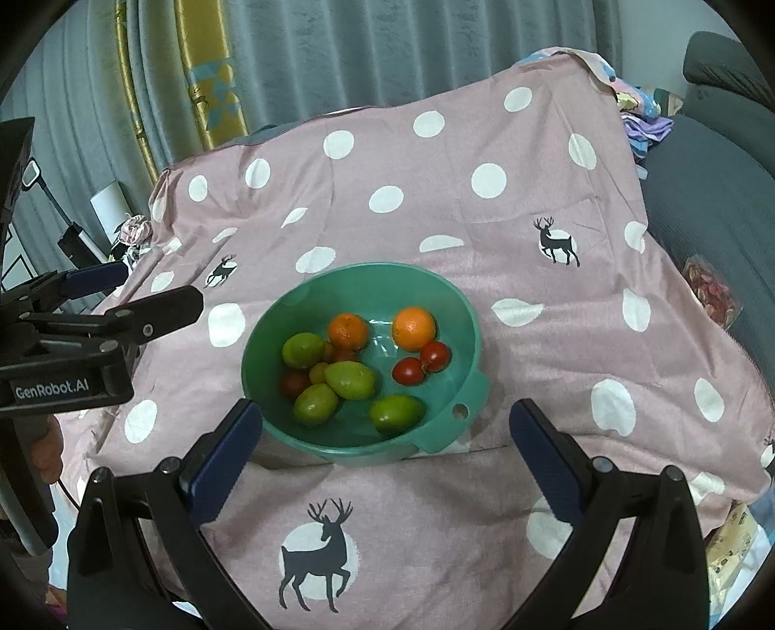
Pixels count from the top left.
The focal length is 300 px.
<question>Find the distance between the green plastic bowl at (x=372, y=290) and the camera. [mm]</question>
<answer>roughly 326 mm</answer>
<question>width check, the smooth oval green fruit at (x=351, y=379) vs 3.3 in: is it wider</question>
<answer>no</answer>
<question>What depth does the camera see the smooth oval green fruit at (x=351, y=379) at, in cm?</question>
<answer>roughly 26.3 cm</answer>
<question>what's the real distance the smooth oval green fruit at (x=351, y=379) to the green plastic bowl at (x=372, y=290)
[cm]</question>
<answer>roughly 10.8 cm</answer>
